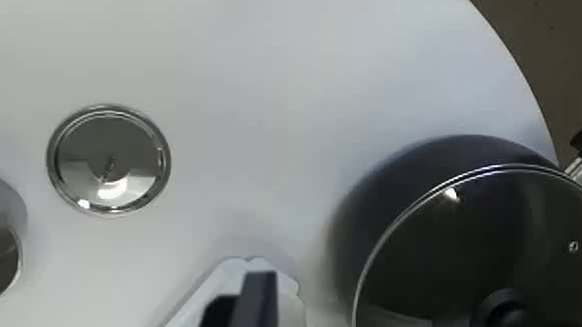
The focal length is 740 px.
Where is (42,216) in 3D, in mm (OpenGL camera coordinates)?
(-206, -45, -628)

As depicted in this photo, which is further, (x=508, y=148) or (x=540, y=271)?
(x=540, y=271)

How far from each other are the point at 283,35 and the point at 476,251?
0.27 m

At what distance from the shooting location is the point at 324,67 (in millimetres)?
630

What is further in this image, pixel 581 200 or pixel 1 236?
pixel 581 200

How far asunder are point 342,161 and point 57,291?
0.896 feet

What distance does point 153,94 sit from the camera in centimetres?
61.2

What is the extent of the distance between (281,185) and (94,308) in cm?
19.9

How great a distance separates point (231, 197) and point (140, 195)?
0.08m

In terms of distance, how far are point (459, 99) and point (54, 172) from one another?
0.35 metres

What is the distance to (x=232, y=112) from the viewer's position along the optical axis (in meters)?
0.63

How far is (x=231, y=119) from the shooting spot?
0.63 meters

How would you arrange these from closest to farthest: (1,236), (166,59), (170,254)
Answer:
(1,236)
(166,59)
(170,254)

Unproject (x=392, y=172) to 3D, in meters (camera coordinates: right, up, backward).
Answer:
(0.089, -0.008, -0.639)

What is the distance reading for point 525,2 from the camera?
1636 mm

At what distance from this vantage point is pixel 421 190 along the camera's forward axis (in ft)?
1.88

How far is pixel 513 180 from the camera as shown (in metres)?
0.64

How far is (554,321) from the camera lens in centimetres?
66.8

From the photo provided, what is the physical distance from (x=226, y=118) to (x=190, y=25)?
80mm

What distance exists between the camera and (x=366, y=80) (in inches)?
25.14

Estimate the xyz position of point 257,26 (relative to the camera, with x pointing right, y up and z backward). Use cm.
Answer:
(-2.6, 11.0, -61.0)

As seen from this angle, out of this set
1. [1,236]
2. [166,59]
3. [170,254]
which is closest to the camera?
[1,236]
